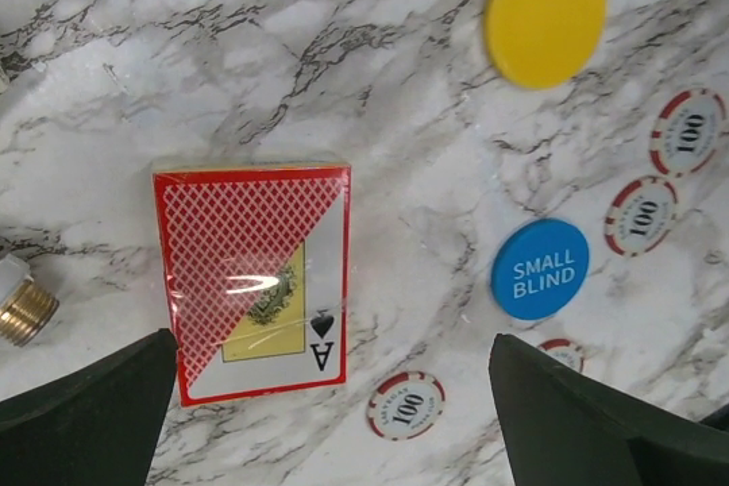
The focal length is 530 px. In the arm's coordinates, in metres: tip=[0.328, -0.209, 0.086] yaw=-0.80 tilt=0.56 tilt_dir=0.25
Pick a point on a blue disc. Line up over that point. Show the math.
Blue disc: at (542, 263)
Going straight down, the gripper lands at: (296, 281)
Gap right in the image ≈ 0.118 m
Gap up in the image ≈ -0.013 m, after correcting for the viewing angle (in raw pixels, the point is above the landing spot)
Image right, in the arm's axes = (cos(yaw), sin(yaw)) = (cos(-0.80), sin(-0.80)) = (0.697, -0.717)
Image up, in the arm's axes = (-sin(yaw), cos(yaw)) = (0.717, 0.697)
Move = gap right × image right + gap up × image up = 0.118 × (0.697, -0.717) + (-0.013) × (0.717, 0.697) = (0.073, -0.094) m
Target = tip + move = (0.328, -0.209) + (0.073, -0.094) = (0.401, -0.303) m
Length of the move = √(0.073² + (-0.094)²) = 0.119 m
Lined up to begin with (within 0.02 m)? 0.119 ≥ 0.02, so no
